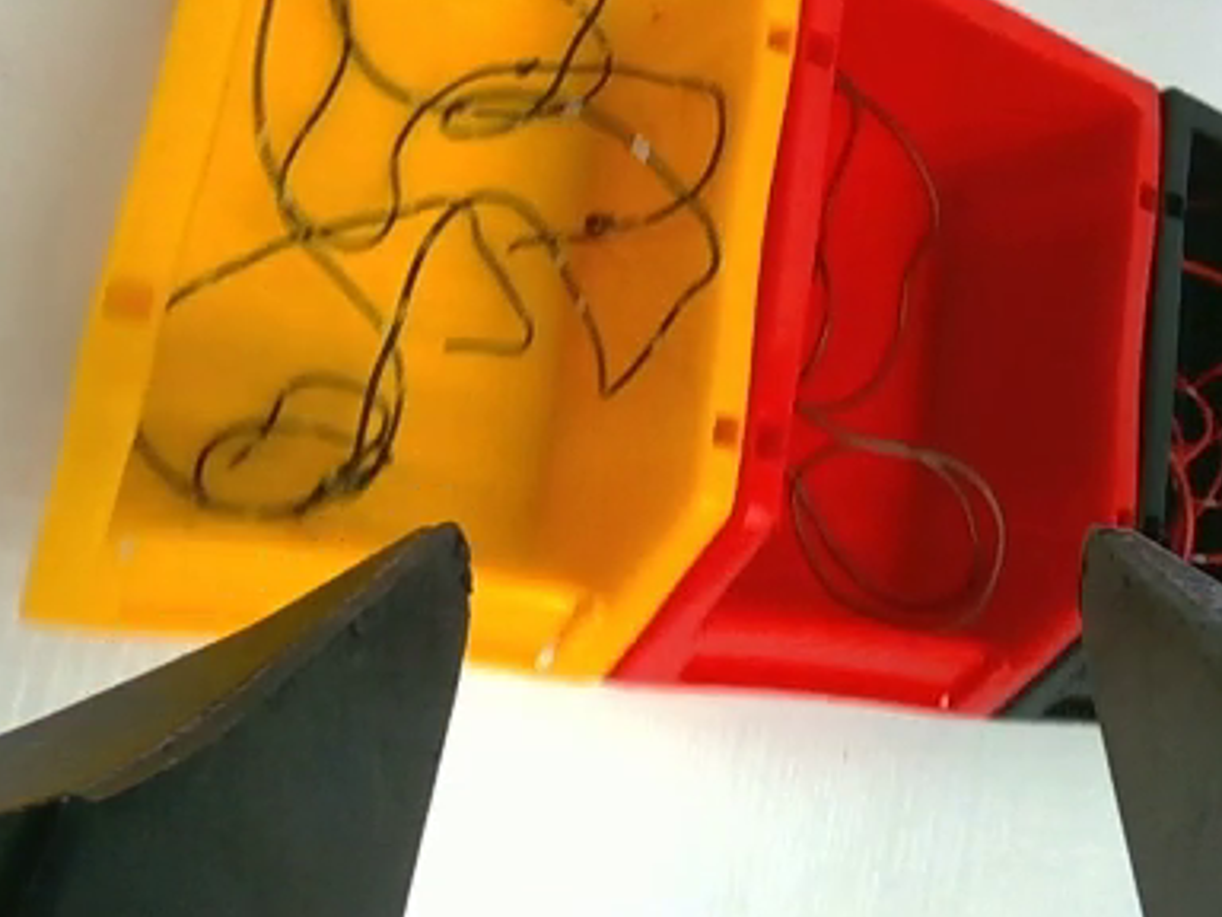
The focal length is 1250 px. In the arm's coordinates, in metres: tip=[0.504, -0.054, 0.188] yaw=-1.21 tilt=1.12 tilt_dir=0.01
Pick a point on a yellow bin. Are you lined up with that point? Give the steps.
Yellow bin: at (434, 269)
Going straight down, the gripper lands at: (356, 558)
Gap right in the picture ≈ 0.014 m
Gap up in the picture ≈ 0.068 m
Picture right, in the arm's axes = (cos(yaw), sin(yaw)) = (cos(-1.21), sin(-1.21)) = (0.353, -0.936)
Picture up, in the arm's axes = (-sin(yaw), cos(yaw)) = (0.936, 0.353)
Move = gap right * picture right + gap up * picture up = 0.014 * (0.353, -0.936) + 0.068 * (0.936, 0.353) = (0.069, 0.011) m
New position = tip + move = (0.504, -0.054) + (0.069, 0.011) = (0.573, -0.043) m
Length of the move = sqrt(0.069^2 + 0.011^2) = 0.070 m
Lined up (within 0.02 m)? 0.070 >= 0.02, so no
